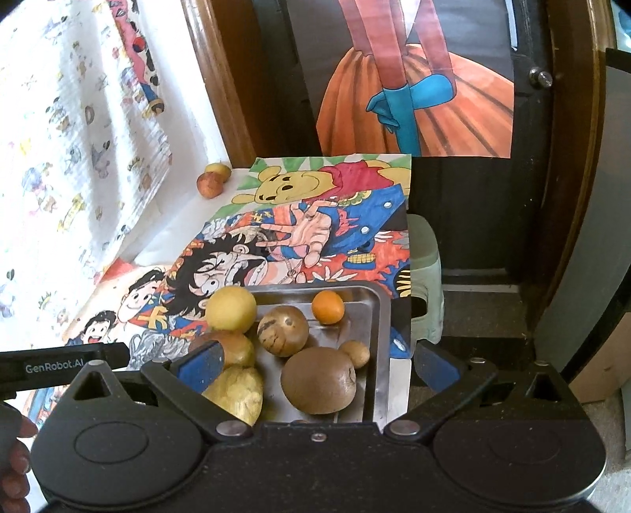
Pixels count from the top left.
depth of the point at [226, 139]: 25.8in.
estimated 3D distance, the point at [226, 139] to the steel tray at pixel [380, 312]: 23.6in.
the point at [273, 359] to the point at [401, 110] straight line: 29.0in.
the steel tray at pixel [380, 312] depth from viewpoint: 11.1in.
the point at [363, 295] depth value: 12.2in.
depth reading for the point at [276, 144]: 30.9in.
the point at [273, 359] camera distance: 11.2in.
